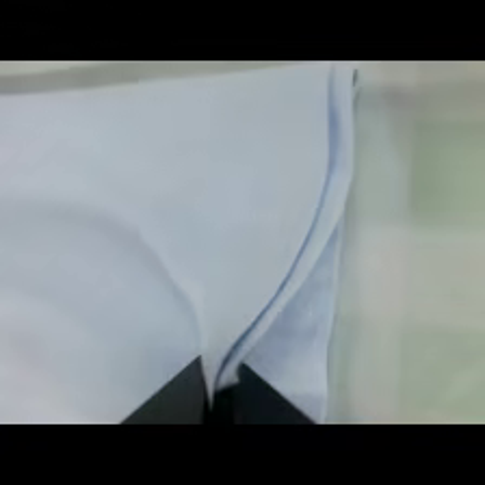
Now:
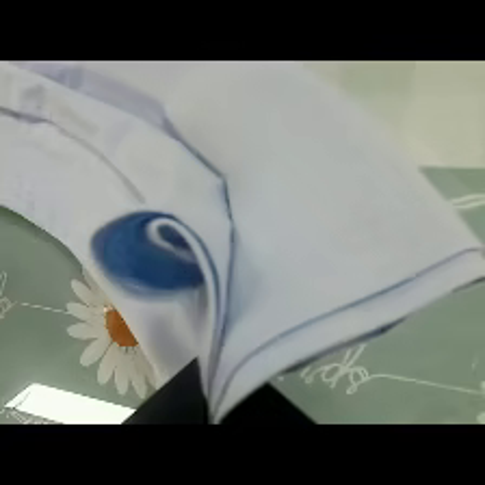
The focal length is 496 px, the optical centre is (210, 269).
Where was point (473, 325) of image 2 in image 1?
out of view
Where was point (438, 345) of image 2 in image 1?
out of view
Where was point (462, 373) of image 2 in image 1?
out of view
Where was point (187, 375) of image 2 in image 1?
on the gripper
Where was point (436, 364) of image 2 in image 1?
out of view
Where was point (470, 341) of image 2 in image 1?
out of view
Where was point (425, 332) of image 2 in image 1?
out of view
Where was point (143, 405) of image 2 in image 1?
on the gripper
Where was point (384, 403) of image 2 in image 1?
out of view
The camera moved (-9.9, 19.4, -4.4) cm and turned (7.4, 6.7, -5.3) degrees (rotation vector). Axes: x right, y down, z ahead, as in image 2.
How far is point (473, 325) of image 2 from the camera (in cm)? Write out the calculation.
Match in image 1: out of view, so can't triangulate
Estimated depth ≈ 29.9 cm
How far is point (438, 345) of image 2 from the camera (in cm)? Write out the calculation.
Match in image 1: out of view, so can't triangulate
Estimated depth ≈ 31.0 cm
